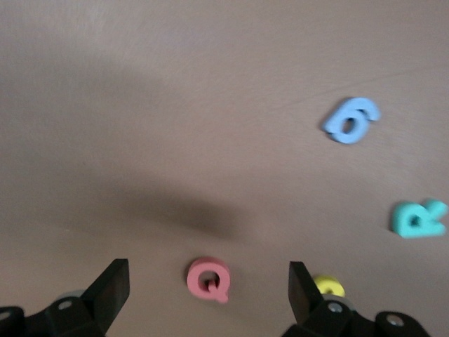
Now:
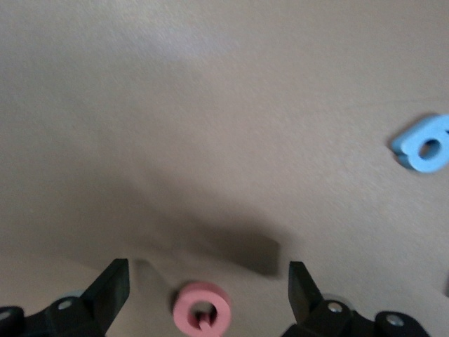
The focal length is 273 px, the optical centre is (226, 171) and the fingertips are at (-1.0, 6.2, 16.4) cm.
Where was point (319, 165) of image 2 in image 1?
[272, 151]
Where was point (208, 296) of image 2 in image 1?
[211, 267]
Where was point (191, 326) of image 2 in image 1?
[202, 290]
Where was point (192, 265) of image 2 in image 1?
[194, 246]
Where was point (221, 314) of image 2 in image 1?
[223, 278]
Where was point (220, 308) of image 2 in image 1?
[221, 274]
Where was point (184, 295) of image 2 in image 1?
[192, 268]
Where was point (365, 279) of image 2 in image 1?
[327, 231]
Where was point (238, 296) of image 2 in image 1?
[233, 261]
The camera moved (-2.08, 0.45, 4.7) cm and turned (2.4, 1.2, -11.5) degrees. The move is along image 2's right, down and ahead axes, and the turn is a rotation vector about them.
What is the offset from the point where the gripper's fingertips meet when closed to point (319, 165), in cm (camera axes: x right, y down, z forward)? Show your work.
Match in image 1: (272, 151)
Lens distortion: small
Without the rotation = (272, 151) rotated by (-2.4, -1.2, 11.5) degrees = (268, 171)
Disparity in x = 268 - 319 = -51 px
Pixels from centre = 268 - 226 = 42 px
Depth = (focal length * move right - pixels from centre * move ahead) / disparity = (273 * (-2.08) - 42 * 4.7) / (-51) = (-567.84 - 197.4) / (-51) = -765.24 / (-51) = 15.0 cm
Right of the camera = (x - centre x) * depth / focal length = (319 - 226) * 15.0 / 273 = 5.1 cm
Down from the camera = (y - centre y) * depth / focal length = (165 - 171) * 15.0 / 273 = -0.3 cm
Offset = (right, down, depth) - fingertips = (5.1, -0.3, 15.0) - (-1.0, 6.2, 16.4) = (6.1, -6.5, -1.4) cm
Would the fingertips close on that exact spot? no
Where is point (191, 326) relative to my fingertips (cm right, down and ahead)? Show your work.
Match in image 1: (202, 290)
Lens distortion: small
Without the rotation = (202, 290) rotated by (-2.4, -1.2, 11.5) degrees = (171, 296)
Disparity in y = 296 - 326 = -30 px
Pixels from centre = 296 - 171 = 125 px
Depth = (focal length * move down - pixels from centre * move ahead) / disparity = (273 * 0.45 - 125 * 4.7) / (-30) = (122.85 - 587.5) / (-30) = -464.65 / (-30) = 15.5 cm
Right of the camera = (x - centre x) * depth / focal length = (191 - 226) * 15.5 / 273 = -2.0 cm
Down from the camera = (y - centre y) * depth / focal length = (326 - 171) * 15.5 / 273 = 8.8 cm
Offset = (right, down, depth) - fingertips = (-2.0, 8.8, 15.5) - (-1.0, 6.2, 16.4) = (-1.0, 2.6, -0.9) cm
Would the fingertips close on that exact spot? no
